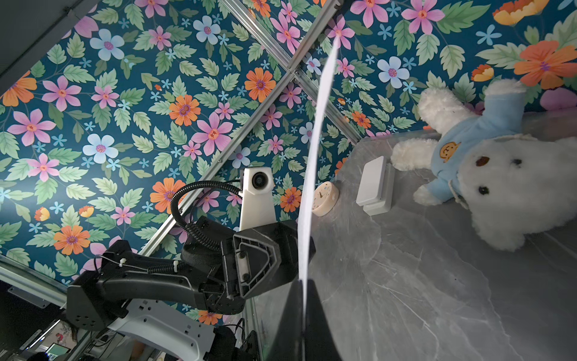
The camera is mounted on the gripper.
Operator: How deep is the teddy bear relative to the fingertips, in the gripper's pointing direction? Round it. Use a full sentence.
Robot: The remaining forward travel before the fingers are even with the teddy bear is 16 centimeters.
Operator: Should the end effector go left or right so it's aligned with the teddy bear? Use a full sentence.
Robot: To bring the tool in line with the teddy bear, nudge it right.
